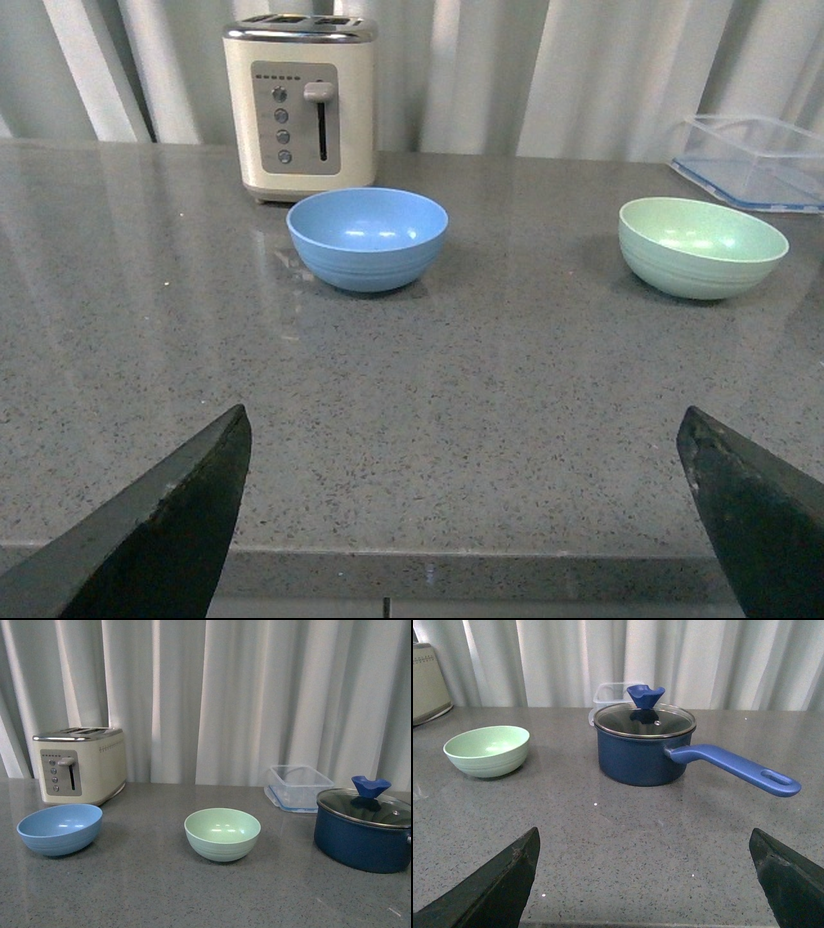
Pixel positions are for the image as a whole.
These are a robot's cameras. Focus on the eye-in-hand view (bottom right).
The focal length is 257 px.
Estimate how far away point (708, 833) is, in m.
0.324
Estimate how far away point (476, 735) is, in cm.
47.3
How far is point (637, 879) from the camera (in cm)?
26.5
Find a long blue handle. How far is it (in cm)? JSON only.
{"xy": [734, 768], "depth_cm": 27.8}
